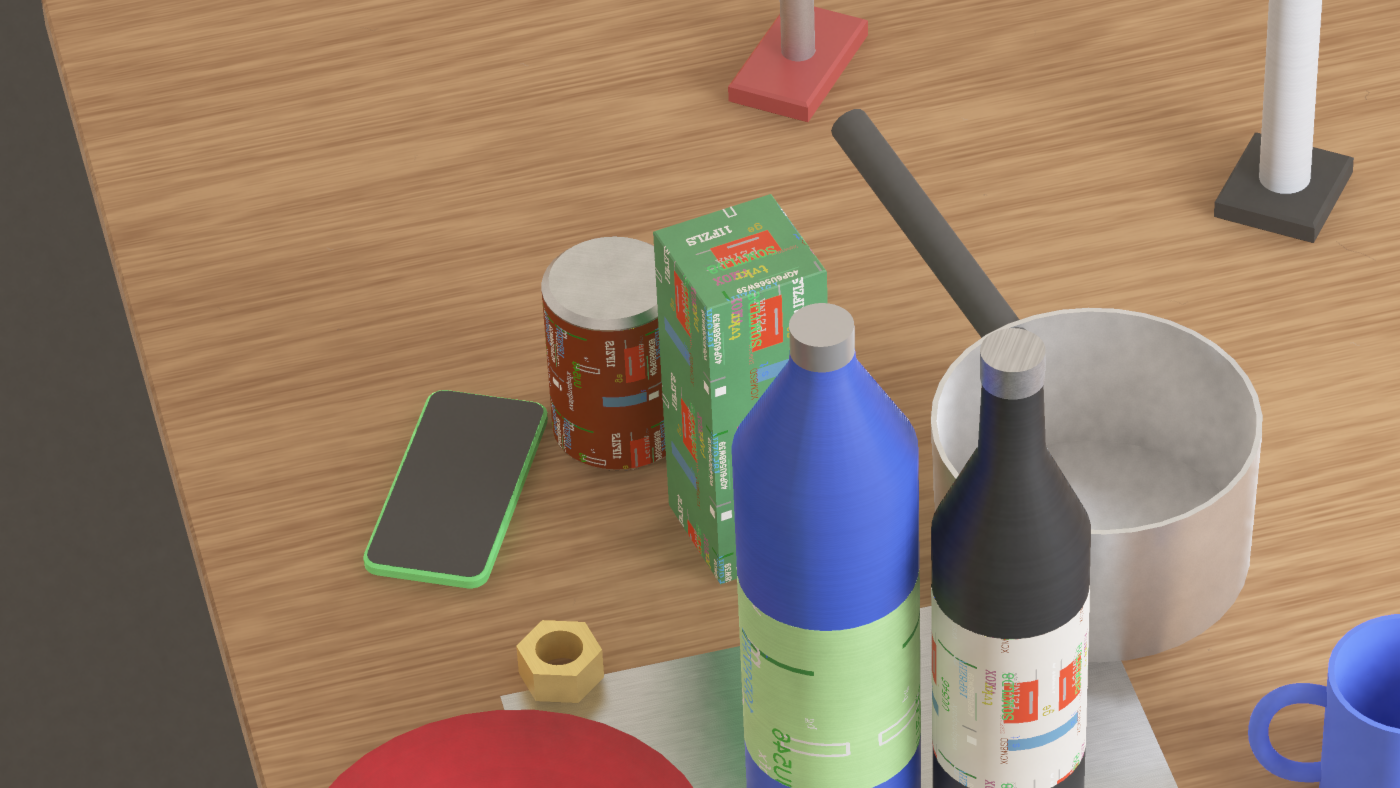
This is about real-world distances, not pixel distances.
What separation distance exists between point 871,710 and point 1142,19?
0.679m

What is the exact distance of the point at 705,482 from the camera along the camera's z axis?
247.3 cm

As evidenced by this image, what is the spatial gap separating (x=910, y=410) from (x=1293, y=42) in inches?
11.56

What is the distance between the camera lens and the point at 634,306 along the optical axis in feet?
8.221

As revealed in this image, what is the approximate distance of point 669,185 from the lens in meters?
2.746

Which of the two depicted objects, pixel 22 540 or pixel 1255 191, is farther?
pixel 22 540

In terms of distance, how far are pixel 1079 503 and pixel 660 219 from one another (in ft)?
1.738

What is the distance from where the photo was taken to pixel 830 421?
7.216 ft

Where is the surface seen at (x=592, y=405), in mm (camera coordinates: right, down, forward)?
(-57, 6, 2538)

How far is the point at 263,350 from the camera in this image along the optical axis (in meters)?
2.655

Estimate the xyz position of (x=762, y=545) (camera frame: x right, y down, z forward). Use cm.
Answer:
(2.9, 7.1, 224.2)

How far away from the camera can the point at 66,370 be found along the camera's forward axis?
12.565 ft

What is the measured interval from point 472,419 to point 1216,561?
42.5 cm

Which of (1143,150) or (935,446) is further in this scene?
(1143,150)

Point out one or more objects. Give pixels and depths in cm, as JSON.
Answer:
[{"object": "bottle", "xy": [1010, 594], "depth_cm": 224.2}, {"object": "phone", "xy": [456, 489], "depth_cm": 255.6}]

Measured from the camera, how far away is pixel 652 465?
257.6cm

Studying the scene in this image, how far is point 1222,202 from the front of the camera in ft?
8.847

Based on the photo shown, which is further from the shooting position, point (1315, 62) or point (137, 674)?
point (137, 674)
